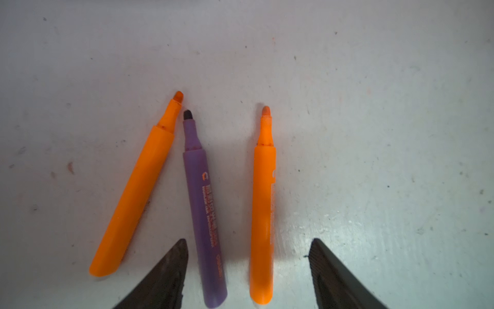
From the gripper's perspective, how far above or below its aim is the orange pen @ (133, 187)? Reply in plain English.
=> From the hand camera's perspective, the orange pen @ (133, 187) is offset from the gripper centerline by 20 millimetres up.
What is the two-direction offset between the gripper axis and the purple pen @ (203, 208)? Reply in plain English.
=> The sideways and vertical offset from the gripper's axis to the purple pen @ (203, 208) is 28 millimetres left and 8 millimetres up.
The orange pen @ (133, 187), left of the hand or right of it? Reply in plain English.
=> To grasp the orange pen @ (133, 187), the jaws have to slide left.
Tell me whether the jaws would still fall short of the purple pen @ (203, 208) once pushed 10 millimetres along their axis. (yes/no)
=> yes
